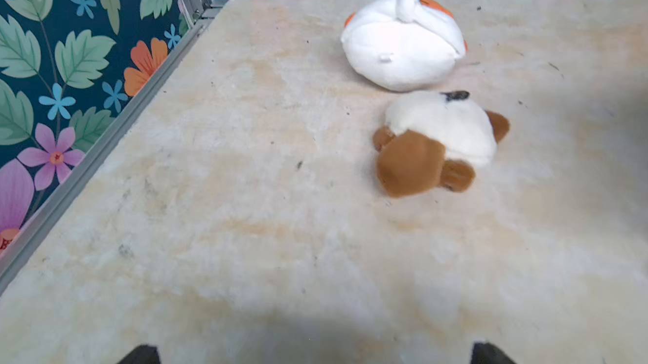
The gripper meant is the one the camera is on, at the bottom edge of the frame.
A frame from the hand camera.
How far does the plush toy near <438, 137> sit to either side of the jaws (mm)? right by 76 mm
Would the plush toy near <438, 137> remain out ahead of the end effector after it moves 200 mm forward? no
